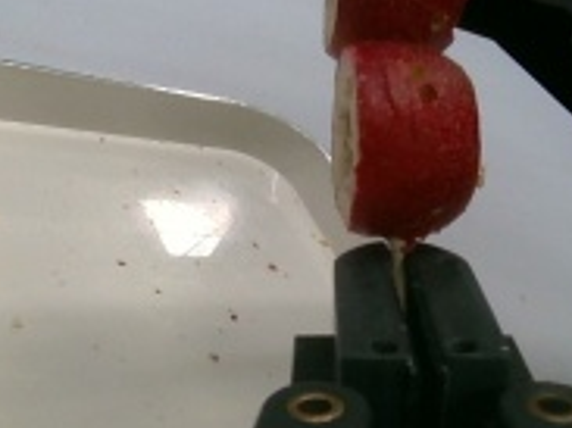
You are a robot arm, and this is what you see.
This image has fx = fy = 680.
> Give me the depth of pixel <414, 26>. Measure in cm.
9.4 centimetres
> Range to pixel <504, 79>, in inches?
20.9 inches
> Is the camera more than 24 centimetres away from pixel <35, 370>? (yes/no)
no
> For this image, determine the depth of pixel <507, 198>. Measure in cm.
34.8 centimetres
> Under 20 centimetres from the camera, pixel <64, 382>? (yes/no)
yes
